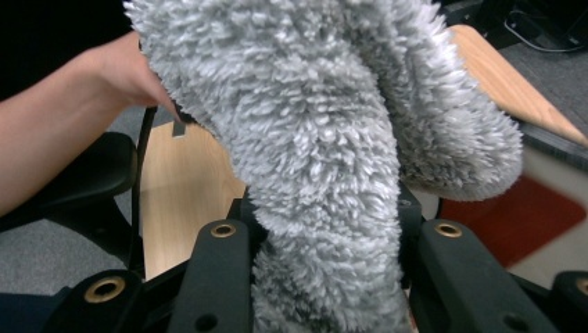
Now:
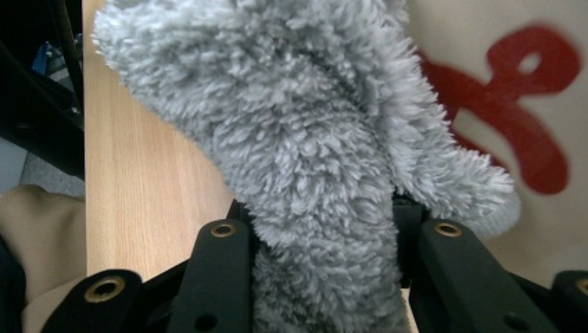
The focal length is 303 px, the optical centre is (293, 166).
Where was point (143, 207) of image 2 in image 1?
hidden
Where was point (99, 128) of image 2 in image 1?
[153, 244]
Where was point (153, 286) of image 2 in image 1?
on the gripper
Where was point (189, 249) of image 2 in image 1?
hidden
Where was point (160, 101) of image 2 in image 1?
moved
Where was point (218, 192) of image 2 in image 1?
hidden
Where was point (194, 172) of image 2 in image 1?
hidden
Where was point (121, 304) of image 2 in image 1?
on the gripper
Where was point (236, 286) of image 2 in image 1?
on the gripper
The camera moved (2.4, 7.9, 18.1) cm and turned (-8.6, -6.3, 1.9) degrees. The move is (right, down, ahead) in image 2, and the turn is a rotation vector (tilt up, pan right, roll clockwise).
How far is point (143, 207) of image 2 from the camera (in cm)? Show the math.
Match in image 1: hidden, so can't triangulate
Estimated depth ≈ 21.3 cm
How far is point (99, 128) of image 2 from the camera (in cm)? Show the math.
Match in image 1: (153, 244)
Lens distortion: small
Corrected for the turn = (153, 244) rotated by (8.6, 6.3, -1.9) degrees = (196, 198)
Disparity in x = 196 - 99 = 97 px
Pixels from centre = 196 - 293 = -97 px
Depth = (focal length * move right - pixels from centre * move ahead) / disparity = (303 * 2.4 - (-97) * 18.1) / 97 = (727.2 - (-1755.7)) / 97 = 2482.9 / 97 = 25.6 cm
